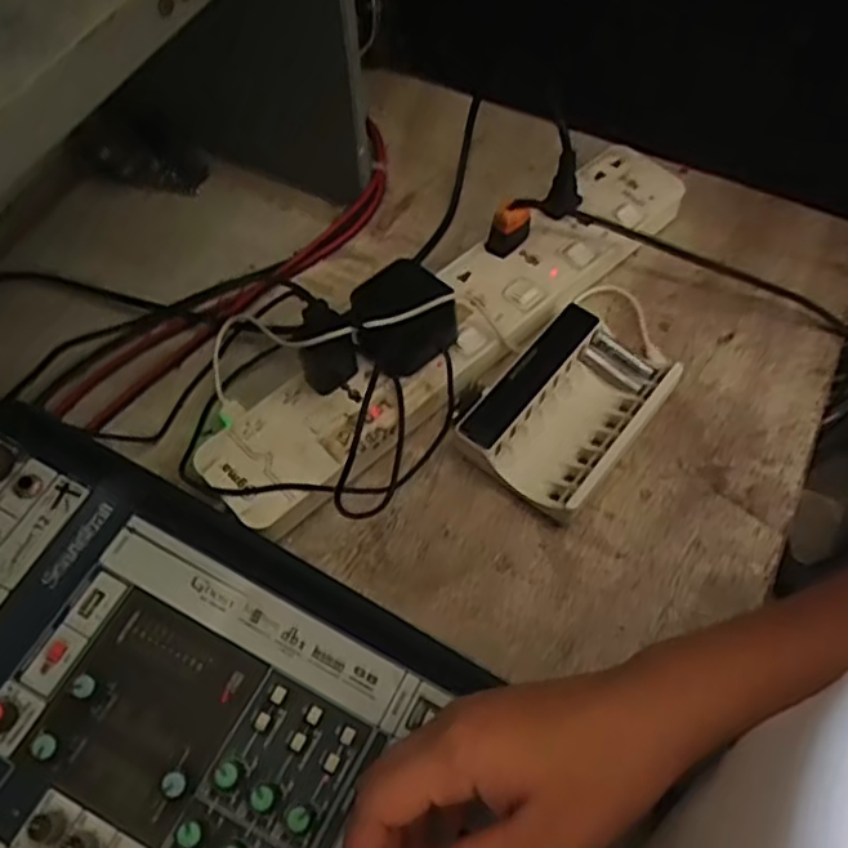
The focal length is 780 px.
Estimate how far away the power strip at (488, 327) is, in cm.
50.7
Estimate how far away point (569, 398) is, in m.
0.46
